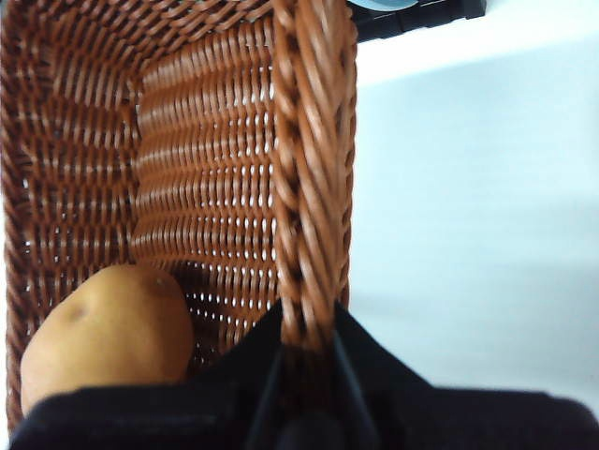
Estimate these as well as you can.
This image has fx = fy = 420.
front-most of point (560, 290), the potato at (108, 334): the potato at (108, 334)
nearer of point (570, 397) and point (486, 14): point (570, 397)
point (51, 373) z-depth: 15.8 centimetres
depth order point (445, 299) vs point (212, 287) - farther: point (445, 299)
point (77, 127) camera distance: 22.9 centimetres
spatial distance point (560, 290) to the potato at (108, 334): 25.4 centimetres
